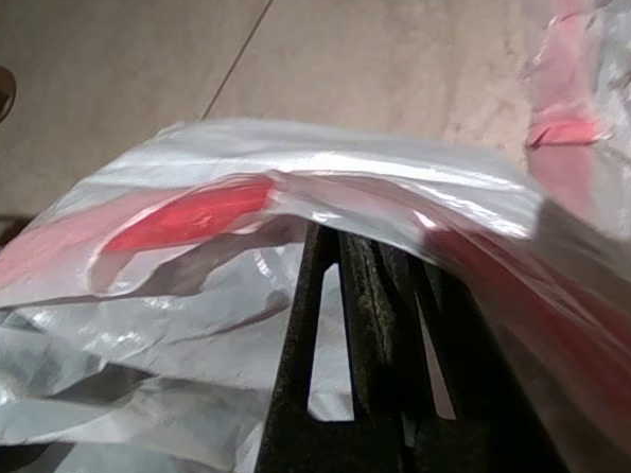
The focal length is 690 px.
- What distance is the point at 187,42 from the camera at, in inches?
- Maybe 21 inches.
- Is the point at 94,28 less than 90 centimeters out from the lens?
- Yes.
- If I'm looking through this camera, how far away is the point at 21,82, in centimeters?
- Maybe 61 centimeters.
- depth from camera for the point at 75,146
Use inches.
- Maybe 22 inches.
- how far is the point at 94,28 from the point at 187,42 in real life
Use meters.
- It comes to 0.10 meters.
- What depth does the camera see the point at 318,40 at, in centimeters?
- I'd estimate 47 centimeters.
